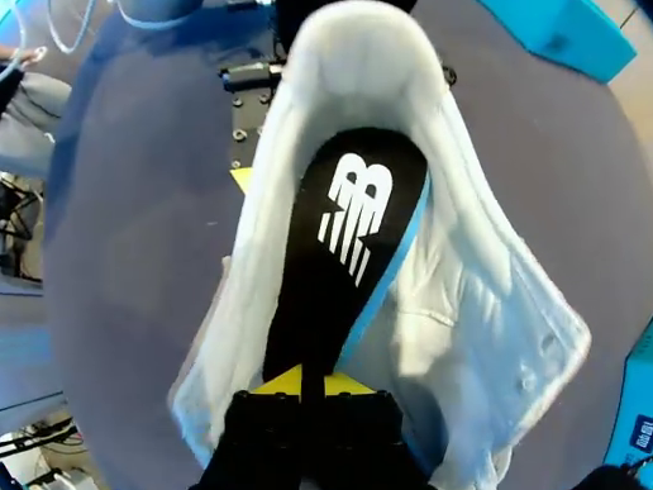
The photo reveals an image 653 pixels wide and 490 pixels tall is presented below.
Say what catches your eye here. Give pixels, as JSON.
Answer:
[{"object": "dark insole", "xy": [334, 248]}, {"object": "shoe", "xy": [461, 324]}]

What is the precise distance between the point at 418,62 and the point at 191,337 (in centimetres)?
19.2

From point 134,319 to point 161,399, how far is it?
65mm

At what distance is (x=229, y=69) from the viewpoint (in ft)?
0.377

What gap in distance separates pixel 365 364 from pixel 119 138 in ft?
0.937

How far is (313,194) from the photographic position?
0.393 ft

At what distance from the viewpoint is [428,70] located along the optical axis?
0.071 meters

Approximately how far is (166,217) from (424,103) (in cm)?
17.8

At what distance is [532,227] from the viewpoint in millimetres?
166

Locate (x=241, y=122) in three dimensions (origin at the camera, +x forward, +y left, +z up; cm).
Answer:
(11.8, 4.2, 6.2)

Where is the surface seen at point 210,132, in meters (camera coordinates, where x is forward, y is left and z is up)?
(0.180, 0.088, 0.089)

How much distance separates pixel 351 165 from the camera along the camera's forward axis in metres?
0.119

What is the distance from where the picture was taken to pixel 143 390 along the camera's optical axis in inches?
5.79

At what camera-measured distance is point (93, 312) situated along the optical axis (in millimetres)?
158

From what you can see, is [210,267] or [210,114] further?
[210,114]

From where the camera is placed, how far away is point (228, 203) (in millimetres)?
170

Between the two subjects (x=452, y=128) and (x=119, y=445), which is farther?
(x=119, y=445)

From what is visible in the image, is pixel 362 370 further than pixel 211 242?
No
